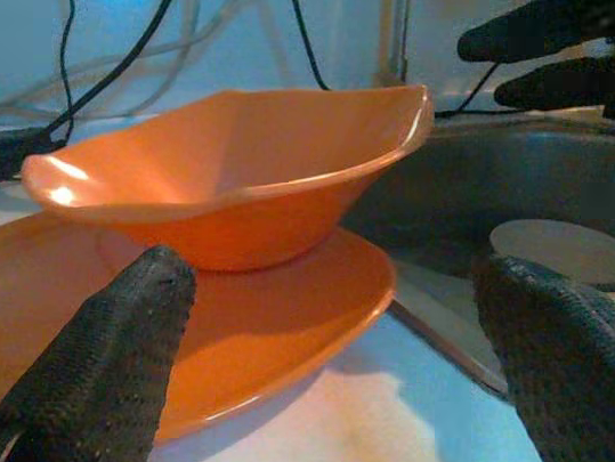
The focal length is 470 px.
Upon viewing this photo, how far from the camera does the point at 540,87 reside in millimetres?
247

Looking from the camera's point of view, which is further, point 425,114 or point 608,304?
point 425,114

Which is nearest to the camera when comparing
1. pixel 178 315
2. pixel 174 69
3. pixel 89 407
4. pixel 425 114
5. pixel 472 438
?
pixel 89 407

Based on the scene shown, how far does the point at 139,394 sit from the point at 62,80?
497 millimetres

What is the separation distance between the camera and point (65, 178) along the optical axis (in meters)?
0.234

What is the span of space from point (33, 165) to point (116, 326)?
0.650 feet

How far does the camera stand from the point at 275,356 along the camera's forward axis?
171 mm

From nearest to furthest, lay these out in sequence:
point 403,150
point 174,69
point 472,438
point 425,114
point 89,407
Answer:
point 89,407, point 472,438, point 403,150, point 425,114, point 174,69

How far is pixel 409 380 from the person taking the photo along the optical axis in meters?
0.170

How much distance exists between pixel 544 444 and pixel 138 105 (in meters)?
0.526

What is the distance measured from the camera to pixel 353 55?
24.27 inches

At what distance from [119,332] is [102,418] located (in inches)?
0.47

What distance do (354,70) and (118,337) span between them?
614 mm

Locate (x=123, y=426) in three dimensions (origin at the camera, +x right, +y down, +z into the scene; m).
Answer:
(-0.027, 0.028, 0.065)

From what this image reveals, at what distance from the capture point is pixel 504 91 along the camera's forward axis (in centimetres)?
26.6

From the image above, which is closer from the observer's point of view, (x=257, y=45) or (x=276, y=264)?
(x=276, y=264)

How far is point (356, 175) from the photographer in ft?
0.558

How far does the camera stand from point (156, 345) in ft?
0.257

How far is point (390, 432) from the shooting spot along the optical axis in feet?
0.489

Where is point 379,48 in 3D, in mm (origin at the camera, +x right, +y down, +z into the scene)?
(97, -247, 631)

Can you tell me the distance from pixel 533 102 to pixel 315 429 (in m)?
0.207

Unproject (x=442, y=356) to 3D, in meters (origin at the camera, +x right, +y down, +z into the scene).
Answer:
(0.053, 0.050, 0.182)
